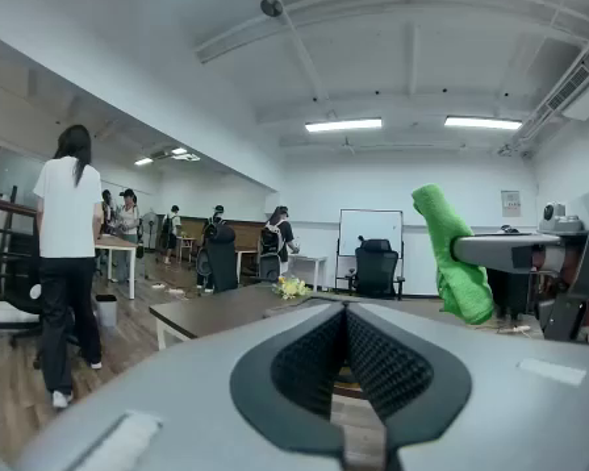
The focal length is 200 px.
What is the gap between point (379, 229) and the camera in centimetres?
338.7

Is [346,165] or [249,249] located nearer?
[346,165]

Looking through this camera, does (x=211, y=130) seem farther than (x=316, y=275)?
No

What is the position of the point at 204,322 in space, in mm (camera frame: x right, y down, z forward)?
(-325, 310, 688)

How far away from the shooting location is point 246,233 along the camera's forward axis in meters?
5.020

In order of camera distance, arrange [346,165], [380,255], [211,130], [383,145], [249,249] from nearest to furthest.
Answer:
[380,255] → [211,130] → [383,145] → [346,165] → [249,249]

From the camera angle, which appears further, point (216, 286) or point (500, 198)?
point (500, 198)

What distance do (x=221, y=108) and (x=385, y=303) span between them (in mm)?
3276

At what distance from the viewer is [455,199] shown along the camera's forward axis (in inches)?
115.15

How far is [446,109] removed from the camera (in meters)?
2.037

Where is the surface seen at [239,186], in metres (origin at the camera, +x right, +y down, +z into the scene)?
(-1.449, -1.253, 5.132)

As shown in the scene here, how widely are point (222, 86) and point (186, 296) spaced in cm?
329.0

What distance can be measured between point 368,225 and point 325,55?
284.9 centimetres

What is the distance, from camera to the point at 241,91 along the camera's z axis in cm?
286.6

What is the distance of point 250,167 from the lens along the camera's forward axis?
3539 mm

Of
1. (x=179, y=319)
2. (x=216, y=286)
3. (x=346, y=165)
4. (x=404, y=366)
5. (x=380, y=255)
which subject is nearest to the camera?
(x=404, y=366)

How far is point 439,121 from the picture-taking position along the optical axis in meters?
2.463

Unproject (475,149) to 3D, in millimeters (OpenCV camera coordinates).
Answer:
(3549, -1672, 2659)

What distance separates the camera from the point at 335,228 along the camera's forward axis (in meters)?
4.077

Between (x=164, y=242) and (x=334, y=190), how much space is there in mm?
4931

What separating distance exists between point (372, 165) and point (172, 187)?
6.149m

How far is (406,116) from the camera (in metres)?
2.590

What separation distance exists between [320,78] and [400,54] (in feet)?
3.735
